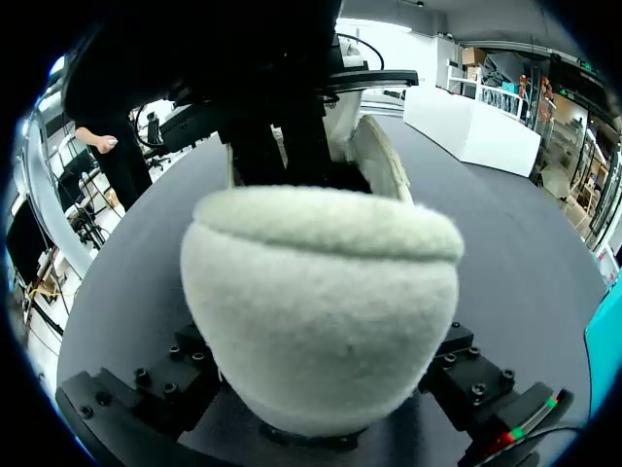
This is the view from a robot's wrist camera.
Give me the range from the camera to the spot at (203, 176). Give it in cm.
30.8 cm

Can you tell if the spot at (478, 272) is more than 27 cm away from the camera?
No

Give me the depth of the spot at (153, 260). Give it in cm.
16.8 cm

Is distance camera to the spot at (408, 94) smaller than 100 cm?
Yes

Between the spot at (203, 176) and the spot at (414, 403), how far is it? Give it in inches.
16.2 in

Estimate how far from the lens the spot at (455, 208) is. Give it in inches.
8.8 in

